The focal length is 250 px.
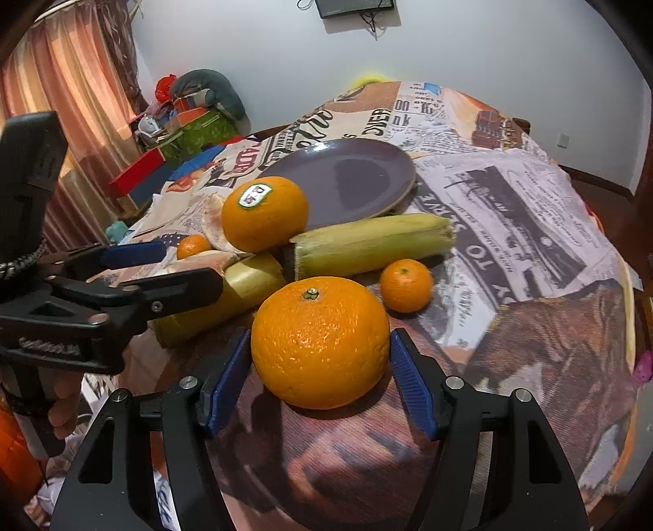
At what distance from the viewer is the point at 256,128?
1.577 meters

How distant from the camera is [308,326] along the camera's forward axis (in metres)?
0.095

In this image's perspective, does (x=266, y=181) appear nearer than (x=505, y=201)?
Yes

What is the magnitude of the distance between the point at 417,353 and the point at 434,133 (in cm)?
40.4

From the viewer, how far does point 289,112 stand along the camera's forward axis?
142.4cm

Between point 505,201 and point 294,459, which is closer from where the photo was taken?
point 294,459

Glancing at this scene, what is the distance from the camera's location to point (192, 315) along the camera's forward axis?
0.159 m

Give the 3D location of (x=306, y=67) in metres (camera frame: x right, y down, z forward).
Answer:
(-0.075, -1.205, 1.139)

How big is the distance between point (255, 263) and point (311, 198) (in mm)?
124

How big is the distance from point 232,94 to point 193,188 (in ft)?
4.595

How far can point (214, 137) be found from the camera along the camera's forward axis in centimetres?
140.7

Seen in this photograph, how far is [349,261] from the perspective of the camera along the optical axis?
0.159m

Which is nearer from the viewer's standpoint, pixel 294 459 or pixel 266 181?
pixel 294 459

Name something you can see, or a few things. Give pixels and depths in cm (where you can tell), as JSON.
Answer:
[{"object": "newspaper-print cloth", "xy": [510, 204], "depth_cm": 20.1}, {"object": "large orange", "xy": [320, 341], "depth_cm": 9.2}, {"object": "curtain", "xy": [61, 82]}]

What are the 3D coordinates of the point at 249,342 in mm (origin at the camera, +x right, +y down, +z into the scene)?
(-31, 32, 107)

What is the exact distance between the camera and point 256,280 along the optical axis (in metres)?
0.174

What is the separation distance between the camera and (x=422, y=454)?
86 millimetres
